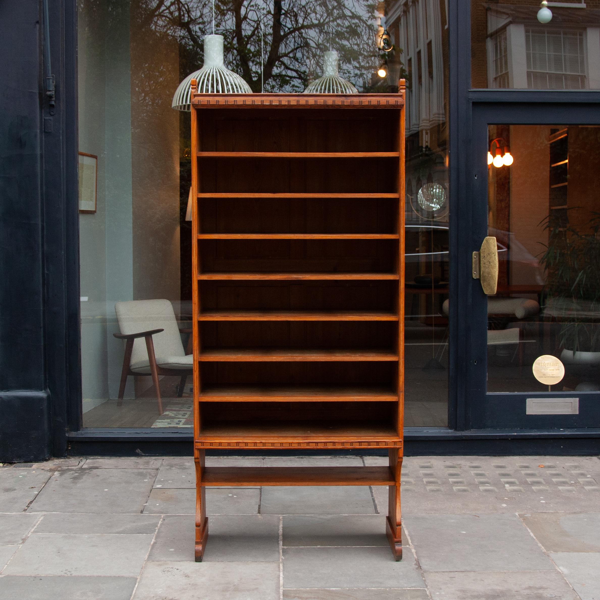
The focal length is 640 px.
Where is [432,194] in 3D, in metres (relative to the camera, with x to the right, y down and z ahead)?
(0.97, -0.77, 4.72)

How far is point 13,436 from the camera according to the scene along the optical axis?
454 centimetres

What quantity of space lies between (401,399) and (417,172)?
205cm

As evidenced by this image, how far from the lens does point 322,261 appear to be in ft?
12.7

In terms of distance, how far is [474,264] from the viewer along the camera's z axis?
4.67m

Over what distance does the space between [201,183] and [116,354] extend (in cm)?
199

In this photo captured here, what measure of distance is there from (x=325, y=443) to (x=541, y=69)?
10.5 ft

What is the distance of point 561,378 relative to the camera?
4.82 metres

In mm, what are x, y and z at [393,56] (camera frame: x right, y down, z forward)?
(690, -1791, 4734)

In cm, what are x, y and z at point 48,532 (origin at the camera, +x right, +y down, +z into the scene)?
(-138, 127, 353)

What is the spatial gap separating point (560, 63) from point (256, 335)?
2990 mm

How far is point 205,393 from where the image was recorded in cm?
342

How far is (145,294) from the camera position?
4.97 metres

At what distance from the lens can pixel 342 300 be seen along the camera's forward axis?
3.86 m

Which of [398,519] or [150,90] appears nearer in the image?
[398,519]

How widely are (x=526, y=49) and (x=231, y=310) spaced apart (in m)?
2.91

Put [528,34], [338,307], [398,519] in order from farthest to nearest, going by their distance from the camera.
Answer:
[528,34] → [338,307] → [398,519]

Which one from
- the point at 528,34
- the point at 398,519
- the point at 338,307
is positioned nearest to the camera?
the point at 398,519

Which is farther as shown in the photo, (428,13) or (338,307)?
(428,13)

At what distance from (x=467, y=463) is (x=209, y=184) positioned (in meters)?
2.67

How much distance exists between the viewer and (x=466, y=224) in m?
4.66

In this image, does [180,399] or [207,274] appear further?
[180,399]

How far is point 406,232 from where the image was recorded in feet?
15.6
